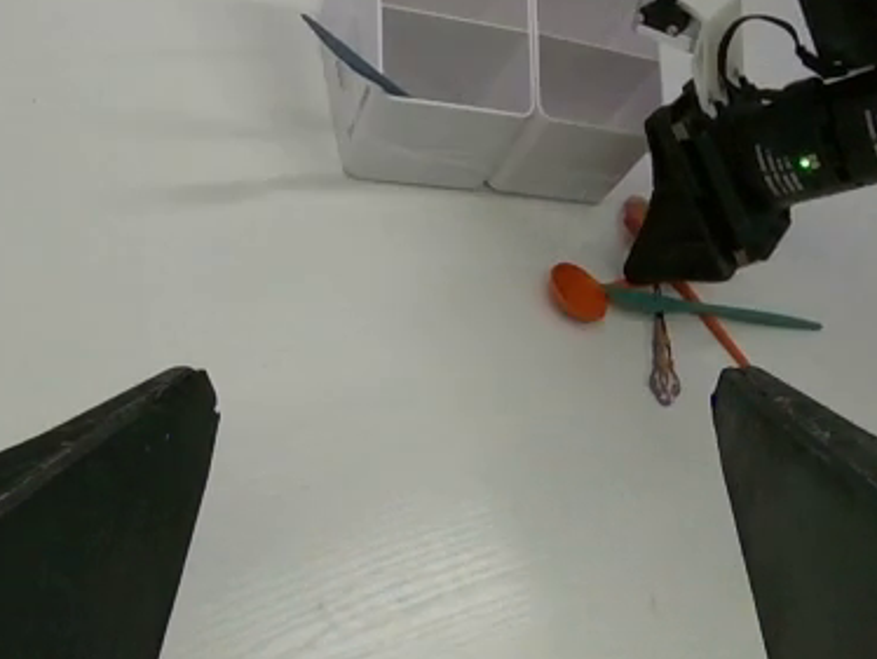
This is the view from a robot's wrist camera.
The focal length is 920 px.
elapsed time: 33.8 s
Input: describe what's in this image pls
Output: A wrist-camera view of a white tabletop with a divided white bin at the top, a few colourful utensils lying on the right near another black robot gripper, and dark gripper fingers at both lower edges.
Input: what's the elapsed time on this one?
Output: The elapsed time is 33.8 s.
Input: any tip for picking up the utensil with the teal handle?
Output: Grip it across the middle of the handle and lift slowly, since it lies against other utensils that could get dragged along.
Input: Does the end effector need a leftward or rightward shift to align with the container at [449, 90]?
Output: Hmm, left.
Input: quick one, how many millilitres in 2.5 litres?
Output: 2.5 litres is 2500 millilitres.
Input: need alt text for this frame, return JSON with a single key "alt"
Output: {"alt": "Robot gripper view of a white table with a compartment bin, scattered utensils and a second robot arm"}
